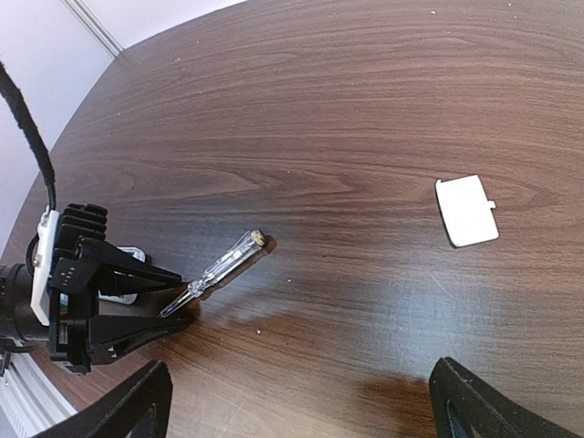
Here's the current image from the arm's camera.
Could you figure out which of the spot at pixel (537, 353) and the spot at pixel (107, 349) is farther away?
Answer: The spot at pixel (107, 349).
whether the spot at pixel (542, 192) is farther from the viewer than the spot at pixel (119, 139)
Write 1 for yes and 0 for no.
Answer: 0
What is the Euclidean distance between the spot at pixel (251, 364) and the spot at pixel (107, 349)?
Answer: About 10.3 cm.
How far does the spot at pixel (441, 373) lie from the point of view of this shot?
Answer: About 8.6 cm.
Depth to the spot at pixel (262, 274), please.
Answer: About 22.4 cm.
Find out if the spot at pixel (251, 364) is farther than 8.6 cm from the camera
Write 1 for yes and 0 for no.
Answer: 1
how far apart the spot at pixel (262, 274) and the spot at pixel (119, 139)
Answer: About 34.9 cm.
